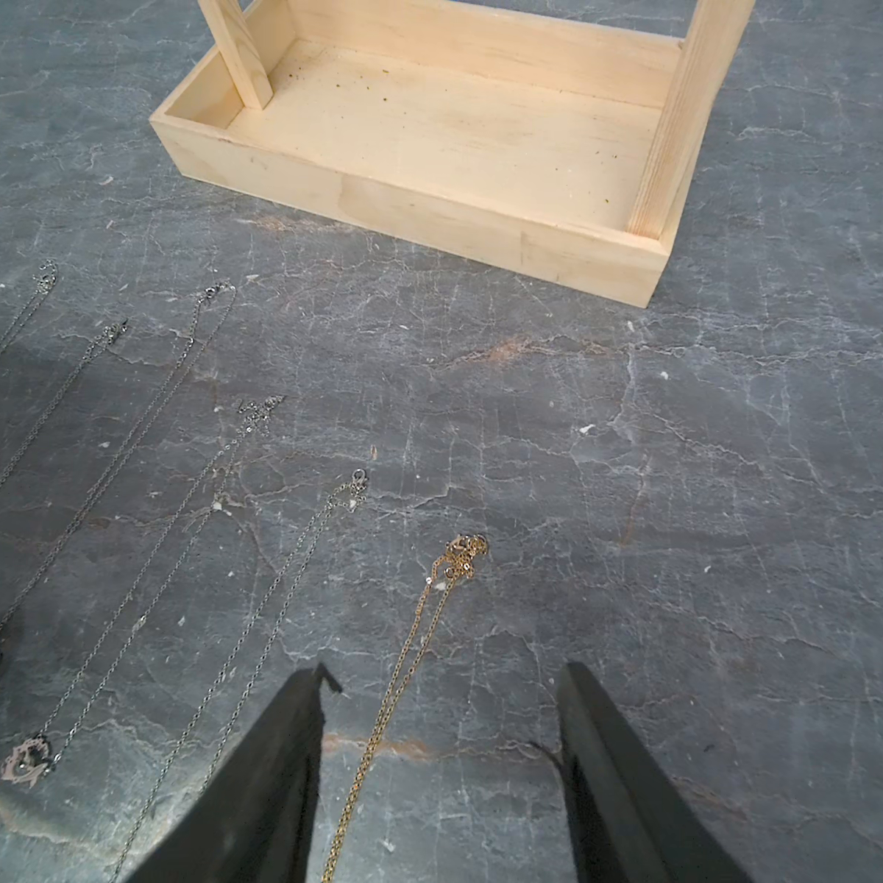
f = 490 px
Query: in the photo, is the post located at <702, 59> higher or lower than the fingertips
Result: The post located at <702, 59> is higher in the photo.
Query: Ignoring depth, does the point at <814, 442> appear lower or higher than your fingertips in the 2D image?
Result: The point at <814, 442> is higher in the 2D image.
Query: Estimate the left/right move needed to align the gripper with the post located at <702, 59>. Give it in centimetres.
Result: From here, 9.3 centimetres to the right.
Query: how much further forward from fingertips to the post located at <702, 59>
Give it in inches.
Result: About 6.0 inches, forward only.
